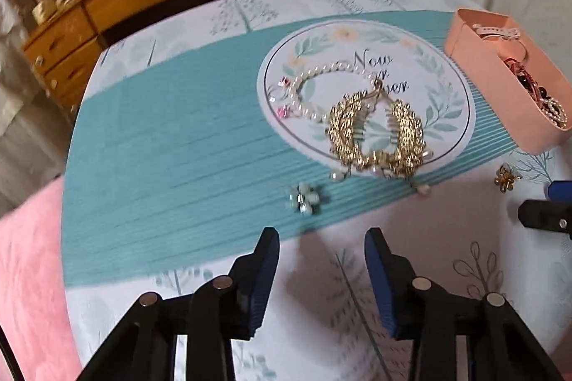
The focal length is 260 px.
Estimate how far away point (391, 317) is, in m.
0.068
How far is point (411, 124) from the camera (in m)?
0.189
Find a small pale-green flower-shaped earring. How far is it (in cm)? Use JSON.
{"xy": [304, 197], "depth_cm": 16.4}
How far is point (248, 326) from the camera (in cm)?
6.4
